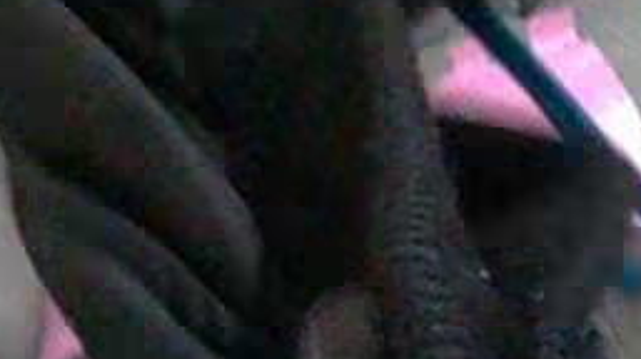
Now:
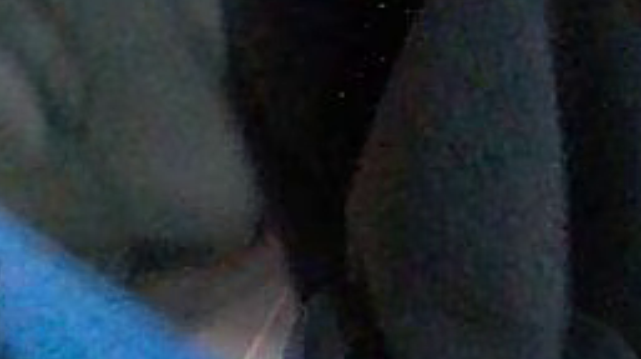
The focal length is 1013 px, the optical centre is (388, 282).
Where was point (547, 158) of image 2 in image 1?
moved
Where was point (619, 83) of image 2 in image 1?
moved
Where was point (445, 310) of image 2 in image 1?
moved
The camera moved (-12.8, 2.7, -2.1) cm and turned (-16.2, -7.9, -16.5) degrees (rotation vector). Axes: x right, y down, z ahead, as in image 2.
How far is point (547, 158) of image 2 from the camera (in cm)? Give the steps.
Match in image 1: it moved, so can't triangulate
Estimated depth ~ 6.9 cm
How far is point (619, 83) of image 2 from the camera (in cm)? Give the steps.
Match in image 1: it moved, so can't triangulate
Estimated depth ~ 7.9 cm
